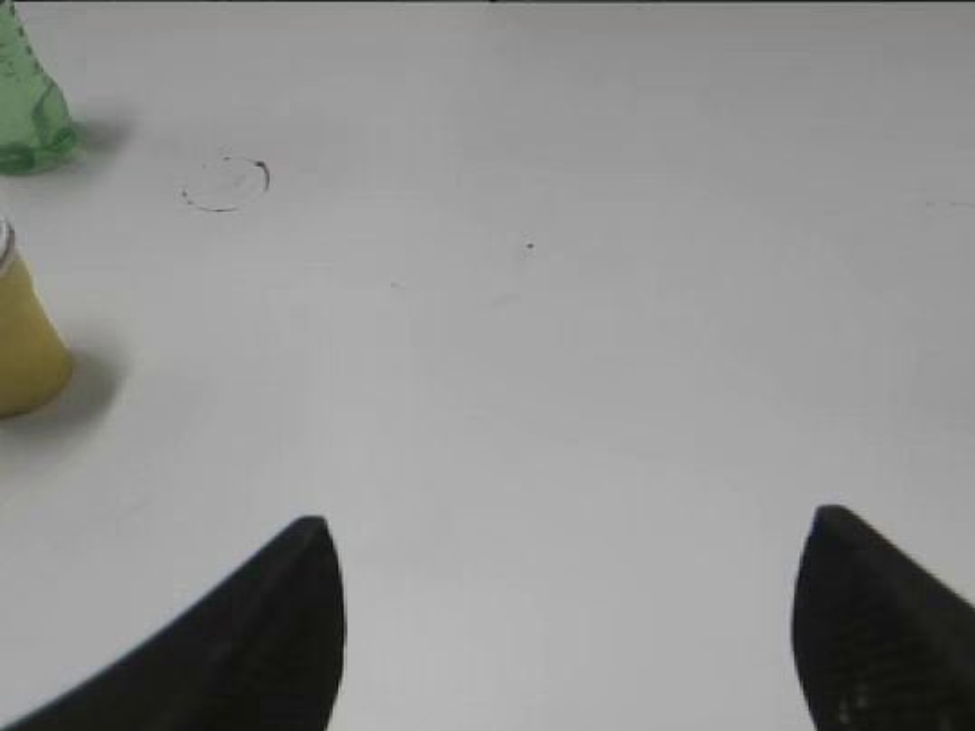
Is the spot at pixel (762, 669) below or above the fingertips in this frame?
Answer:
below
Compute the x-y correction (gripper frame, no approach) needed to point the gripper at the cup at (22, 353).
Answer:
left 24.5 centimeters / down 7.5 centimeters
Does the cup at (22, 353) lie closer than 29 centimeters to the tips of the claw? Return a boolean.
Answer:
false
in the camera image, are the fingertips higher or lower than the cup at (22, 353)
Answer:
lower
